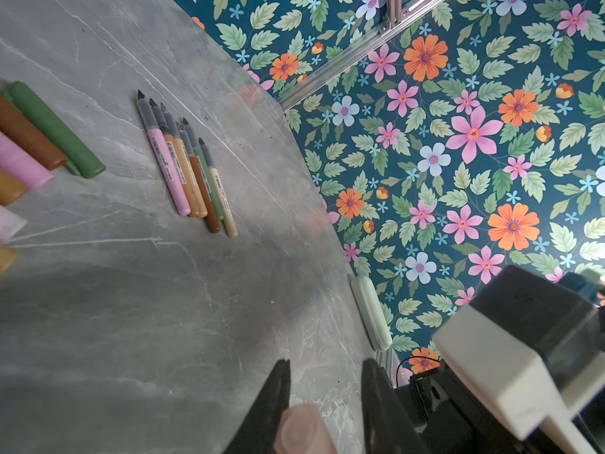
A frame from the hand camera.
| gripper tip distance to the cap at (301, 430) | 3.0 cm |
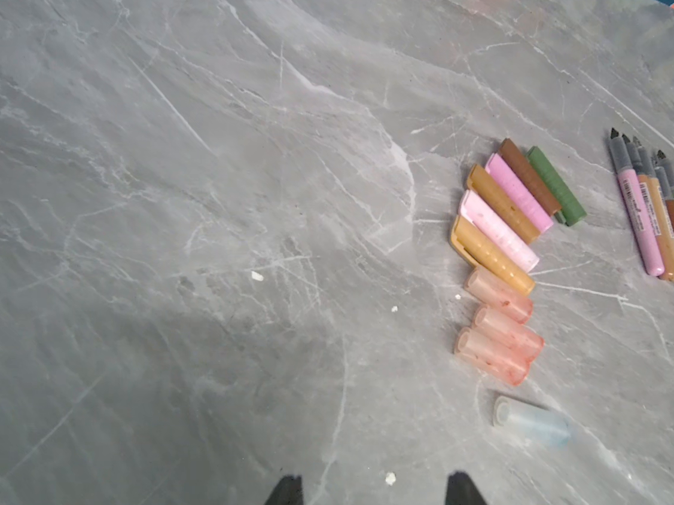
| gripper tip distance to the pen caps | 17.8 cm |
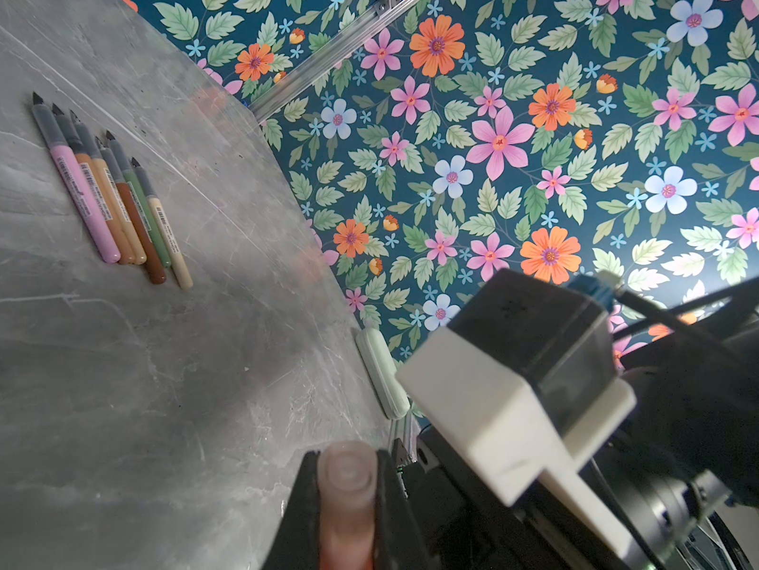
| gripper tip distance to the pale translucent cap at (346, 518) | 2.6 cm |
